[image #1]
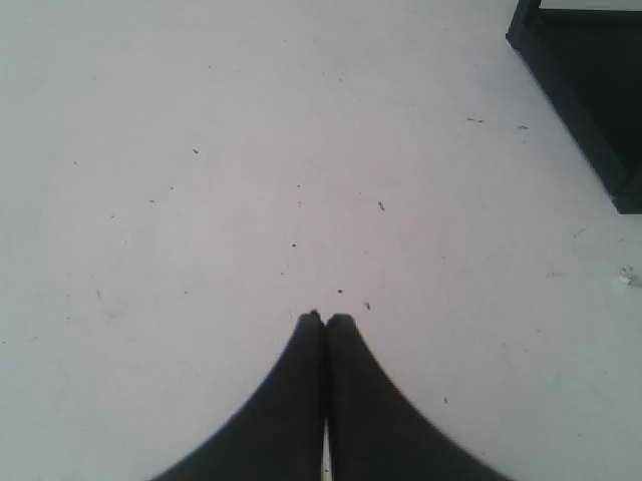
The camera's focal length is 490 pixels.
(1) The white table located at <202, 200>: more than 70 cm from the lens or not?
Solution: No.
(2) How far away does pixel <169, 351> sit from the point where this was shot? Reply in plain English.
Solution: Close to 23.3 cm.
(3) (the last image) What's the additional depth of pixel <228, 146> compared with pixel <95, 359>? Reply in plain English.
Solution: Around 11.3 cm, I think.
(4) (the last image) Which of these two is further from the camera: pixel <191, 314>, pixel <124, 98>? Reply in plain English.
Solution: Pixel <124, 98> is the more distant one.
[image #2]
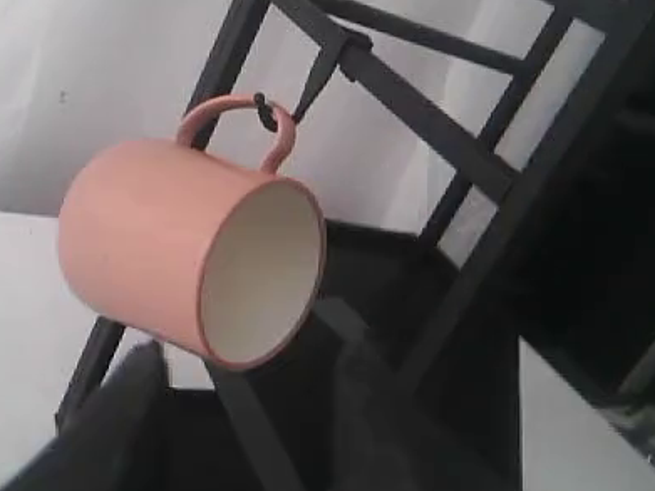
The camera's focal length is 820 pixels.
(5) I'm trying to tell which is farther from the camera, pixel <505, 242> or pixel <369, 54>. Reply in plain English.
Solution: Pixel <369, 54>, by depth.
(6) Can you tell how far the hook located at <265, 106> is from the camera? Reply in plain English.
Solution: I'd estimate 34.5 cm.
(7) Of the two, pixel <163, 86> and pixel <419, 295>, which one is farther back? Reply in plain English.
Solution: It's pixel <163, 86>.
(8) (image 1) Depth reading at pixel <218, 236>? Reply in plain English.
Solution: 28.3 cm, roughly.
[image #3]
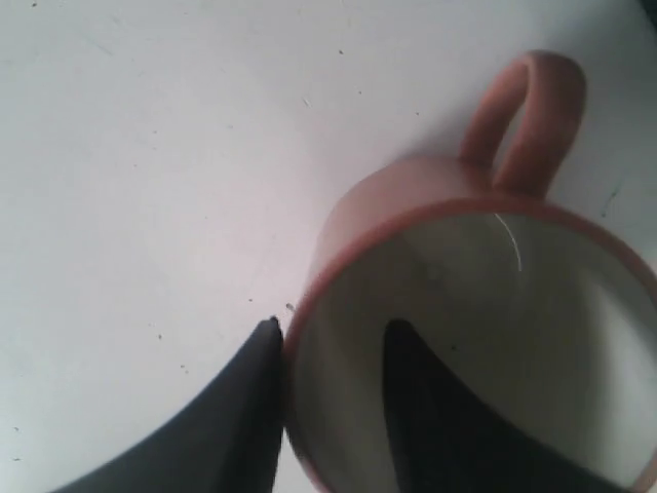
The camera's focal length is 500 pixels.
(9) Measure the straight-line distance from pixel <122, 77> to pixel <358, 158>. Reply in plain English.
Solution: Around 9.1 cm.
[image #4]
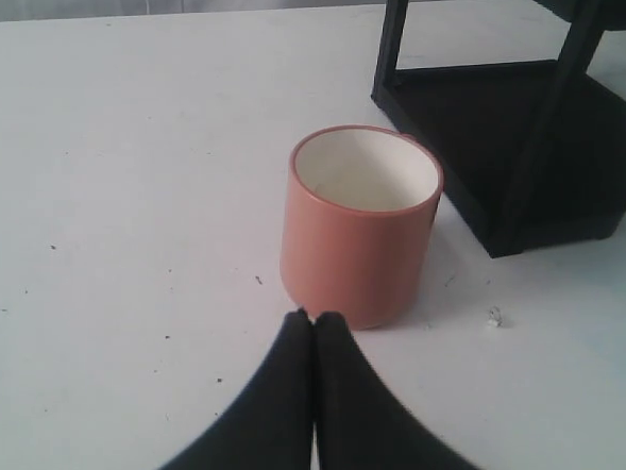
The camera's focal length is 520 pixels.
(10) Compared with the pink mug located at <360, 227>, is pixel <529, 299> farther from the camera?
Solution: Yes.
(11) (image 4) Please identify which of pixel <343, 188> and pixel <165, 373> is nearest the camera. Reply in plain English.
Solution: Pixel <165, 373> is in front.
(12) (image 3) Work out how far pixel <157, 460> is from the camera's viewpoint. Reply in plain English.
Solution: Somewhere near 6.6 cm.
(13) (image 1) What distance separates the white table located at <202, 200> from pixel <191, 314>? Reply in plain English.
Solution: Around 8.1 cm, point to point.
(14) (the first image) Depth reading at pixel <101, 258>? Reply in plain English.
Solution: Depth: 27.0 cm.
